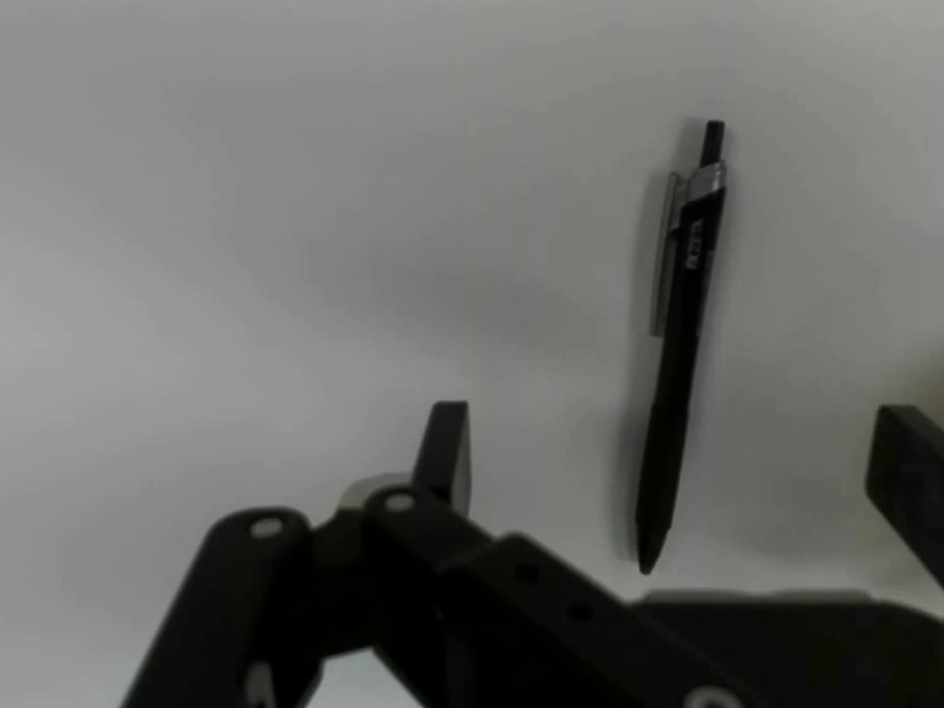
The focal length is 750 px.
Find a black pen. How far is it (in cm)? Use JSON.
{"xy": [696, 195], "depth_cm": 20.2}
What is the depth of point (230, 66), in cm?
19.8
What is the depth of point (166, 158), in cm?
20.8
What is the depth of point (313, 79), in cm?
19.8
